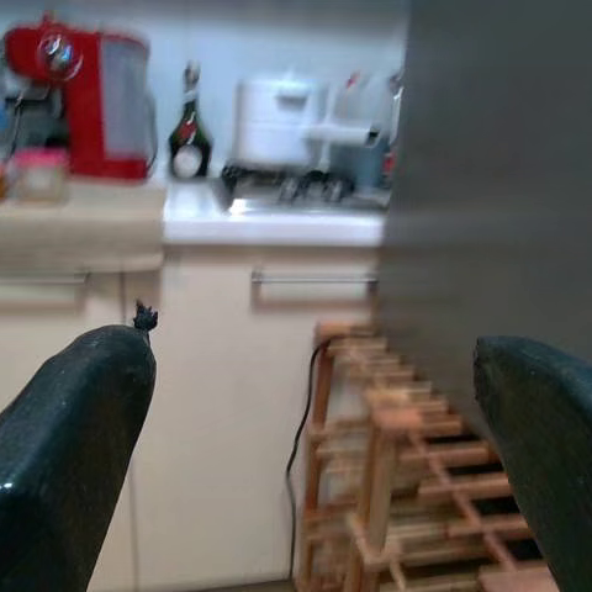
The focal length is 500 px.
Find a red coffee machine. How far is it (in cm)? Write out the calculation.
Position in the image: (96, 67)
Opposite edges: (74, 28), (89, 175)
Size in the image = √((89 - 74)² + (175 - 28)²) = 148 px
True size ≈ 25.2 cm
Depth = focal length × true size / size in the image = 500 × 25.2 / 148 = 85.1 cm
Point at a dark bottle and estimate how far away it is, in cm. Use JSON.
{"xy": [190, 142], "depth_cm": 105.2}
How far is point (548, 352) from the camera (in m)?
0.084
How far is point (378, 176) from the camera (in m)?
0.908
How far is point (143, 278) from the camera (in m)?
0.710
